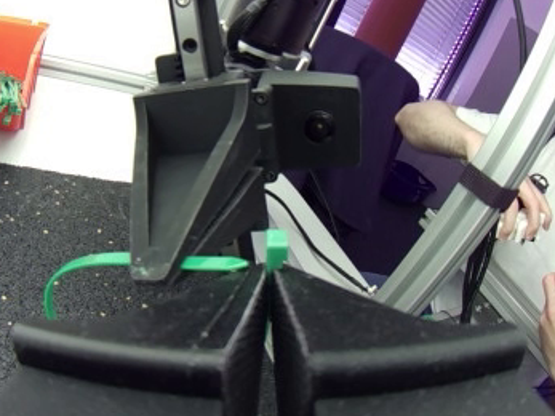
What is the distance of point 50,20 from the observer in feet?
1.83

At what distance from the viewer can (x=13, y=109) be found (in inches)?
12.37

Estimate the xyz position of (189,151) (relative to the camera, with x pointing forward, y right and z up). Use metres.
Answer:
(0.170, -0.042, 0.027)

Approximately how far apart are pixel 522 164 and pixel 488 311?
17.71 inches

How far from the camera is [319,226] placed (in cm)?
59.4

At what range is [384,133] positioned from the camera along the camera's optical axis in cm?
102.3

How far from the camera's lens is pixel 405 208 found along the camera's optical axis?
11.640 feet

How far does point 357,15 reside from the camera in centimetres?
239.8

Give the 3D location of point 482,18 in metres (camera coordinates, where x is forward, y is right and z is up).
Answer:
(2.946, 2.159, 1.907)

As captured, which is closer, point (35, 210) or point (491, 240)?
point (491, 240)

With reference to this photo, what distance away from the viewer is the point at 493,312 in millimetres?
529

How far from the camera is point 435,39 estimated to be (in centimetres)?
299.6

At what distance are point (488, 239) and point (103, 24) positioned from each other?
29.88 inches

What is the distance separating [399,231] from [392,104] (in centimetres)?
217.9

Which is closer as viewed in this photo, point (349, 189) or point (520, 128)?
point (520, 128)

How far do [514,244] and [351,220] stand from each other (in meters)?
0.60

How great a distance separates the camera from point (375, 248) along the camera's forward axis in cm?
252.0

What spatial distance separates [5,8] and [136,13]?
0.962 feet

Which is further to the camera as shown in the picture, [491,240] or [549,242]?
[549,242]

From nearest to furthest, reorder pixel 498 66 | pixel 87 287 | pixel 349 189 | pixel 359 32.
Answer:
pixel 87 287 → pixel 349 189 → pixel 359 32 → pixel 498 66

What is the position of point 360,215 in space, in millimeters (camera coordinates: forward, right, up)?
(1136, 265, -25)

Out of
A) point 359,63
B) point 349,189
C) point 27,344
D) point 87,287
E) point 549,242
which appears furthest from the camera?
point 349,189

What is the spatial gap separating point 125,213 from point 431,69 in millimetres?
3585
